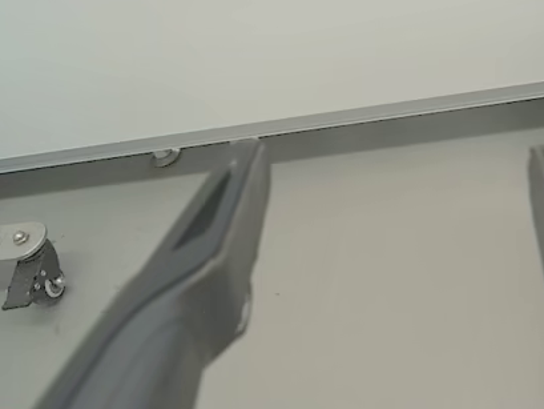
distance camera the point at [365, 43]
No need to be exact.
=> Approximately 61cm
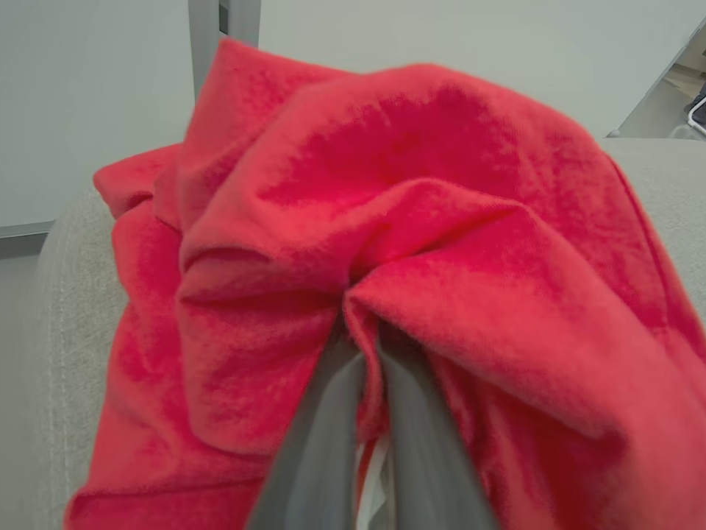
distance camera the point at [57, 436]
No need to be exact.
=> Approximately 15cm
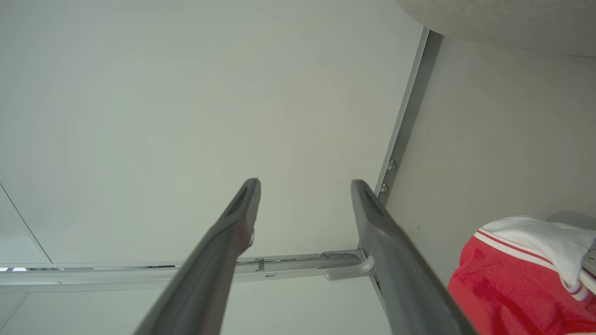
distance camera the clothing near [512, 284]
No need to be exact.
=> Approximately 29cm
